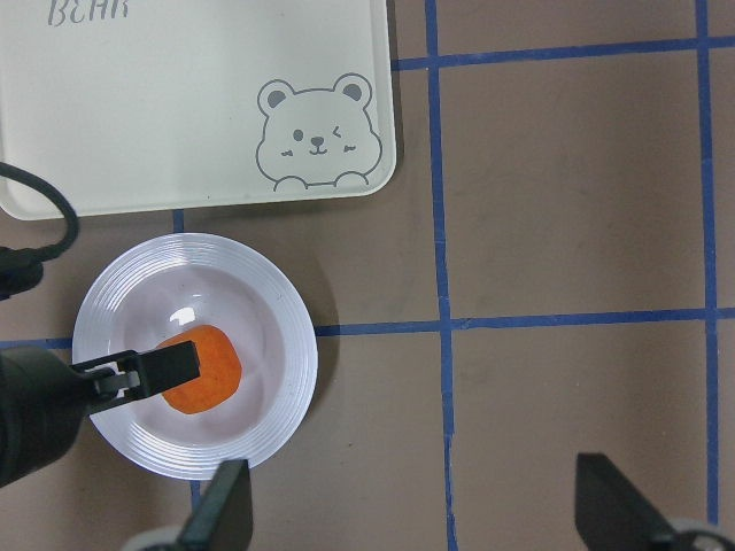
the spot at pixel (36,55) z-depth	0.503 metres
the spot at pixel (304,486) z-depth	0.512 metres
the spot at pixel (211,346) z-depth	0.456 metres
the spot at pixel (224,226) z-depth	0.505 metres
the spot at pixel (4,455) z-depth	0.255 metres
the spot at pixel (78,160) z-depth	0.506 metres
